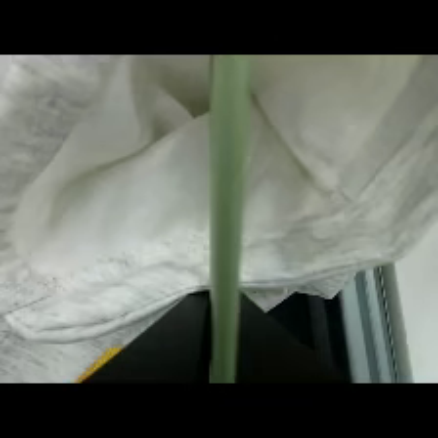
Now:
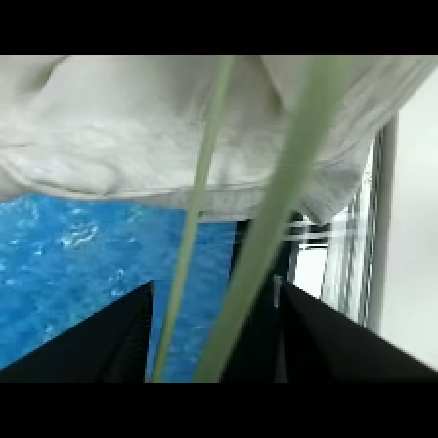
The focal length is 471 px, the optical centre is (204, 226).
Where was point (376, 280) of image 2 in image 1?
[394, 316]
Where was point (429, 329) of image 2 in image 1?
out of view
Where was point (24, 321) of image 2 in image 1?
out of view
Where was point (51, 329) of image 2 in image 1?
out of view
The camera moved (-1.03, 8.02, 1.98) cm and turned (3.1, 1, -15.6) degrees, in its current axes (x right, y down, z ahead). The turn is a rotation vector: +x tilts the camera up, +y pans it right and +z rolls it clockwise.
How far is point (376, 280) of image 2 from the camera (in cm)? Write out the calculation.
Match in image 1: (394, 316)
Lens distortion: small
Corrected for the turn = (394, 316) rotated by (-3.1, -1, 15.6) degrees = (352, 389)
Parallax in y = 389 - 280 = 109 px
Pixels from centre = 389 - 226 = 163 px
Depth = (focal length * move down - pixels from centre * move ahead) / parallax = (471 * 8.02 - 163 * 1.98) / 109 = (3777.42 - 322.74) / 109 = 3454.68 / 109 = 31.7 cm
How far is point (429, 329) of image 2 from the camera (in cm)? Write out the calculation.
Match in image 1: out of view, so can't triangulate
Depth ~ 33.6 cm
